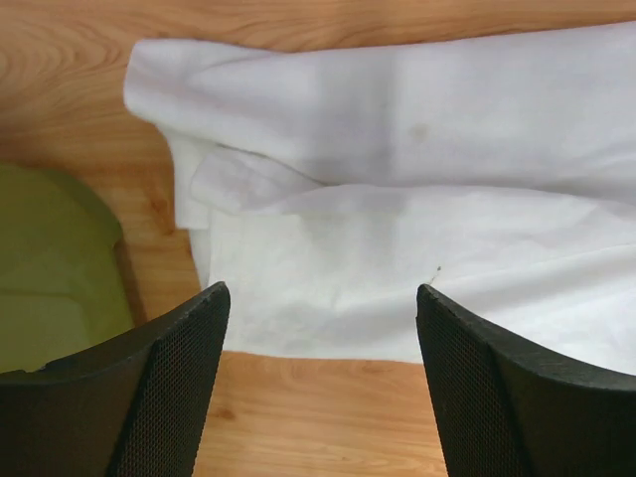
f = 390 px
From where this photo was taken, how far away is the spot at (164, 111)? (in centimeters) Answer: 20.2
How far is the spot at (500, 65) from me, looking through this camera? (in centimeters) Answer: 18.5
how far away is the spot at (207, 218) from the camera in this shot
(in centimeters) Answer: 23.5
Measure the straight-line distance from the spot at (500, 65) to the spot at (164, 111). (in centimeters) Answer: 17.1
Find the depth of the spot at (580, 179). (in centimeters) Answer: 19.6
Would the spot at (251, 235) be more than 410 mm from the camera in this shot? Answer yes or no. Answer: no
